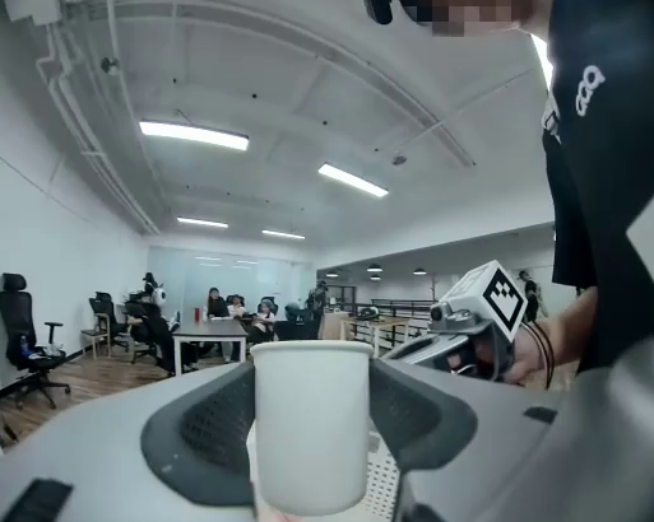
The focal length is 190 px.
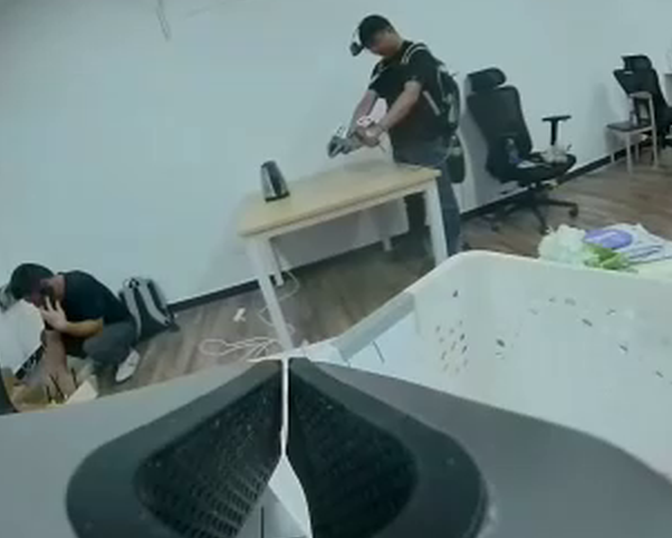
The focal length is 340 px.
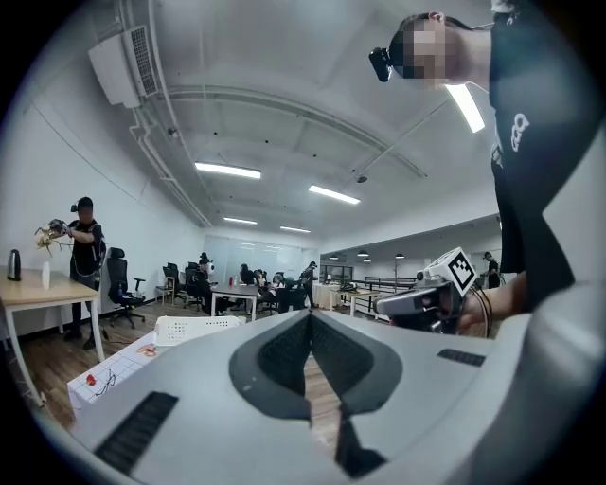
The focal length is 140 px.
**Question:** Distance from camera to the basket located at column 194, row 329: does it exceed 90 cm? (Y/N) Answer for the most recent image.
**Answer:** N.

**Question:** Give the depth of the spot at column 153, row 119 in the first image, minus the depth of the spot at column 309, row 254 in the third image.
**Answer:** -437 cm.

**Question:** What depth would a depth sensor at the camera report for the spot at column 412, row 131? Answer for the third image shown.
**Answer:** ~136 cm.

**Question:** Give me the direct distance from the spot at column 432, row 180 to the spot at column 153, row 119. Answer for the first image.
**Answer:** ~492 cm.

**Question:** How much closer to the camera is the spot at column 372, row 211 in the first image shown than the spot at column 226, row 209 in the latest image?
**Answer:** 88 cm.

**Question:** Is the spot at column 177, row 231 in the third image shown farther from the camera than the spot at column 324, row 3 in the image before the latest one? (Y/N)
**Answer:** Y.

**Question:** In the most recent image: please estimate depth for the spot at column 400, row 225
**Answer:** ~320 cm.

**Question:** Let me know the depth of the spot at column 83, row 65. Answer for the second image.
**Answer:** ~168 cm.

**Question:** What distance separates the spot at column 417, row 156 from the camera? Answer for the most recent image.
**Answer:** ~213 cm.

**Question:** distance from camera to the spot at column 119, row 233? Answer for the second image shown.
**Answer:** ~220 cm.

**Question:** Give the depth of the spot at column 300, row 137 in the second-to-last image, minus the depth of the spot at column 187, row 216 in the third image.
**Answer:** -181 cm.

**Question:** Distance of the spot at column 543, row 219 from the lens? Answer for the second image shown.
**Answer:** ~225 cm.

